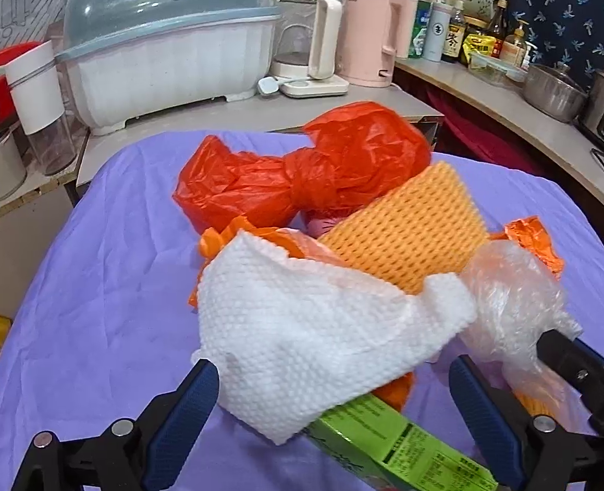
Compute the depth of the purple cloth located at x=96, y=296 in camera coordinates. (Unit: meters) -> The purple cloth located at x=96, y=296 sits 0.214 meters from the camera.
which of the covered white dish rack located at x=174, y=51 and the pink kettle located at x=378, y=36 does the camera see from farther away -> Measured from the camera, the farther of the covered white dish rack located at x=174, y=51 and the pink kettle located at x=378, y=36 is the pink kettle.
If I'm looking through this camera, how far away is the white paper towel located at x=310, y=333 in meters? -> The camera's distance to the white paper towel located at x=310, y=333 comes out to 0.126 meters.
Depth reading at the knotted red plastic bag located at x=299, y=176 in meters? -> The knotted red plastic bag located at x=299, y=176 appears at a camera distance of 0.193 meters.
